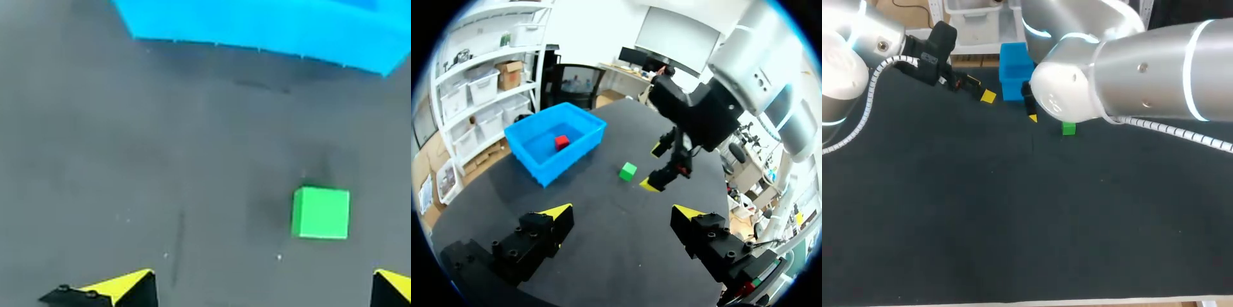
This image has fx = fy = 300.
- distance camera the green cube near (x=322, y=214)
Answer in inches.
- 6.1 in
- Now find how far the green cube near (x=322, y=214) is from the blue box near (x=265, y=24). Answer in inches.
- 5.1 in
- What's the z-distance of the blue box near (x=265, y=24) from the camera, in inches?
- 7.3 in
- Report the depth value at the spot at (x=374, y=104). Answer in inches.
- 7.7 in
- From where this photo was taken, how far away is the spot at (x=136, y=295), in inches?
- 3.5 in
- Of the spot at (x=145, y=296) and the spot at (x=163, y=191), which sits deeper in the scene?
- the spot at (x=163, y=191)
